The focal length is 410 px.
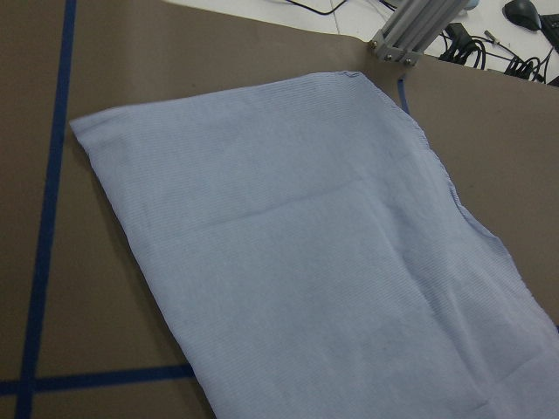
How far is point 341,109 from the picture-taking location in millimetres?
486

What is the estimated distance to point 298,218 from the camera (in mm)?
401

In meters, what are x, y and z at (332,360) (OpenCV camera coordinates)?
(0.045, 0.128, 0.352)

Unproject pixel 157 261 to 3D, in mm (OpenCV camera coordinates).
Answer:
(-100, 41, 333)

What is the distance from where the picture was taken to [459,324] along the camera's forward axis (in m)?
0.418

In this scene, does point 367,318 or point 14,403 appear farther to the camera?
point 367,318

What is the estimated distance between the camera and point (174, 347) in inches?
12.35

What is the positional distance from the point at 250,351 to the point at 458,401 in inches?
8.23

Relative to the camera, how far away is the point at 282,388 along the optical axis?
1.074ft

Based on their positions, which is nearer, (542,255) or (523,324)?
(523,324)

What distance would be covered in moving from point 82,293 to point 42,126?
150 mm

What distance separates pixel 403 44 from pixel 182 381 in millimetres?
473

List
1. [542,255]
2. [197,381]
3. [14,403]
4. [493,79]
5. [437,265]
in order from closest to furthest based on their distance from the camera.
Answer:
[14,403] → [197,381] → [437,265] → [542,255] → [493,79]

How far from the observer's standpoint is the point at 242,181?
0.393m

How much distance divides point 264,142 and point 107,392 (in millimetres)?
264

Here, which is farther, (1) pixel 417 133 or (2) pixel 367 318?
(1) pixel 417 133

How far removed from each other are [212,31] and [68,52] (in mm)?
156

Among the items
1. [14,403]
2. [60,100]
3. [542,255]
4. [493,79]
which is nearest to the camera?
[14,403]

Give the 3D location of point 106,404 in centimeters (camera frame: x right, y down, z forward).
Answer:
(-12.1, 13.4, 28.1)

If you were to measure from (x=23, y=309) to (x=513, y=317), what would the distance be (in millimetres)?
470

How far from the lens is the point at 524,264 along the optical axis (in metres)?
0.497

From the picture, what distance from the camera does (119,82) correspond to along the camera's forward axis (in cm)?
38.9

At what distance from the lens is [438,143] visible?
0.528 metres
